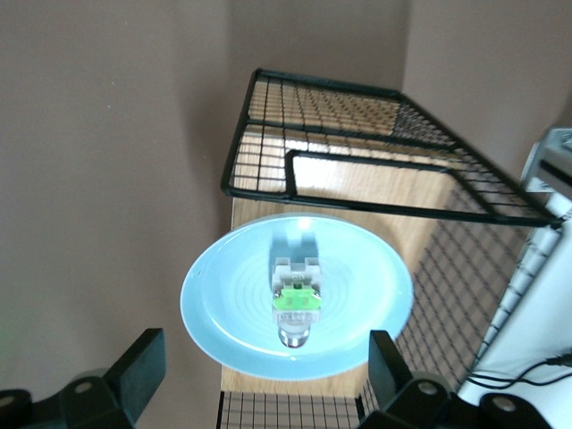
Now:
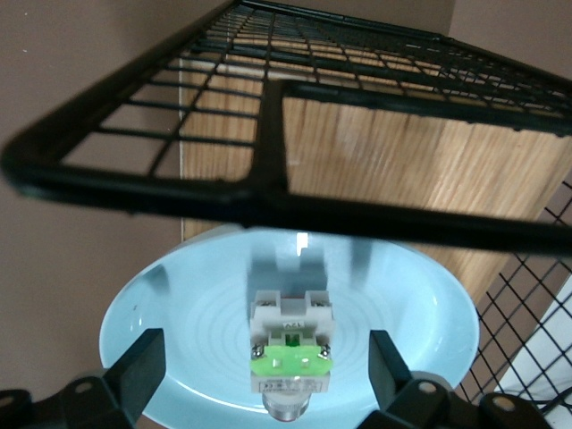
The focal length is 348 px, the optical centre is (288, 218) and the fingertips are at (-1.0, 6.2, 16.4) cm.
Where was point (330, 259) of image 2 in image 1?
[319, 240]
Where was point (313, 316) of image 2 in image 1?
[309, 271]
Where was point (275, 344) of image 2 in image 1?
[288, 288]
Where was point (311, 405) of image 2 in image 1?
[310, 340]
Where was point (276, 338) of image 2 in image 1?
[288, 285]
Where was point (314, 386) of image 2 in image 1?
[311, 317]
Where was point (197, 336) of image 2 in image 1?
[235, 293]
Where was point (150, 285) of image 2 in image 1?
[211, 258]
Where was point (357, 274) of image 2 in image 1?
[336, 248]
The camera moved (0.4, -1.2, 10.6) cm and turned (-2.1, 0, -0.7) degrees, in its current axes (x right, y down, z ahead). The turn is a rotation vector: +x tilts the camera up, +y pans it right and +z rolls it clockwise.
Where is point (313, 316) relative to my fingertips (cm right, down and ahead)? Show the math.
In image 1: (309, 271)
Lens distortion: small
Corrected for the turn = (309, 271) rotated by (2.1, 0, 0.7) degrees = (308, 258)
Parallax in y = 258 - 316 = -58 px
Pixels from centre = 258 - 218 = 40 px
Depth = (focal length × move down - pixels from centre × move ahead) / parallax = (348 × (-1.2) - 40 × 10.6) / (-58) = (-417.6 - 424) / (-58) = -841.6 / (-58) = 14.5 cm
Right of the camera = (x - centre x) × depth / focal length = (313 - 288) × 14.5 / 348 = 1.0 cm
Down from the camera = (y - centre y) × depth / focal length = (316 - 218) × 14.5 / 348 = 4.1 cm
From the fingertips = (right, down, depth) - fingertips = (1.0, 4.1, 14.5) - (-1.0, 6.2, 16.4) = (2.0, -2.1, -1.9) cm
Would the fingertips close on that exact spot? no
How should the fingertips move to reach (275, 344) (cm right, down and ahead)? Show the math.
In image 1: (288, 288)
Lens distortion: small
Corrected for the turn = (288, 288) rotated by (2.1, 0, 0.7) degrees = (287, 275)
Parallax in y = 275 - 344 = -69 px
Pixels from centre = 275 - 218 = 57 px
Depth = (focal length × move down - pixels from centre × move ahead) / parallax = (348 × (-1.2) - 57 × 10.6) / (-69) = (-417.6 - 604.2) / (-69) = -1021.8 / (-69) = 14.8 cm
Right of the camera = (x - centre x) × depth / focal length = (275 - 288) × 14.8 / 348 = -0.6 cm
Down from the camera = (y - centre y) × depth / focal length = (344 - 218) × 14.8 / 348 = 5.4 cm
From the fingertips = (right, down, depth) - fingertips = (-0.6, 5.4, 14.8) - (-1.0, 6.2, 16.4) = (0.4, -0.8, -1.6) cm
Would the fingertips close on that exact spot? yes
